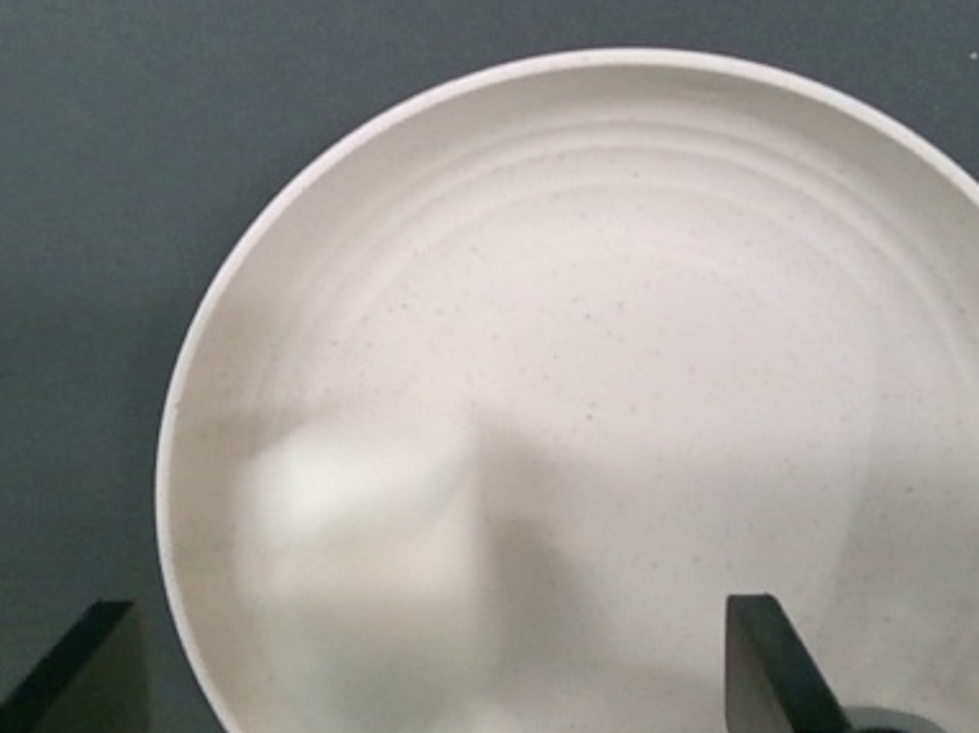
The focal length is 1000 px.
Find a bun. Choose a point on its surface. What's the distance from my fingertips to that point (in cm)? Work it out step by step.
Where the fingertips would meet: at (440, 663), depth ~ 16.4 cm
Bun: at (365, 547), depth ~ 23.0 cm
Ahead = object depth - fingertip depth = 23.0 - 16.4 = 6.6 cm
Right of the fingertips ~ -2.1 cm
Down from the fingertips ~ -0.2 cm
Total distance = sqrt(ahead**2 + right**2 + down**2) = sqrt(6.6**2 + (-2.1)**2 + (-0.2)**2) = 6.9 cm
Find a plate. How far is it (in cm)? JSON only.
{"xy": [752, 354], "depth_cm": 21.5}
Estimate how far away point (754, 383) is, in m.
0.216
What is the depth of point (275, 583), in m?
0.228
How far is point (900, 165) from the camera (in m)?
0.196
